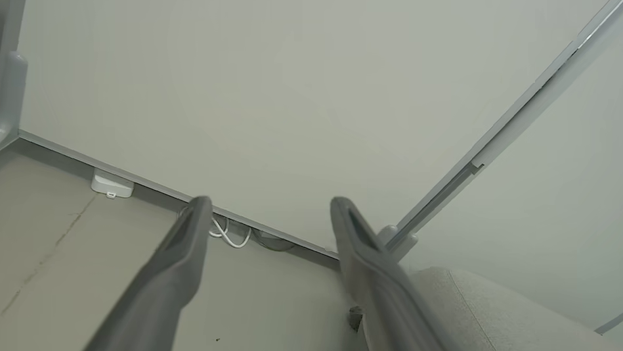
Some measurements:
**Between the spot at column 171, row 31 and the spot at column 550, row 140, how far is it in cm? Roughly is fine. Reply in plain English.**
Around 90 centimeters, point to point.

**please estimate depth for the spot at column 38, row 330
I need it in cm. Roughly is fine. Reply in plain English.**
About 44 centimeters.

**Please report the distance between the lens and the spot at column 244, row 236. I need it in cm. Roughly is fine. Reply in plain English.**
89 centimeters, roughly.

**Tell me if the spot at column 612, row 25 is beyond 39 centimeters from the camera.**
Yes

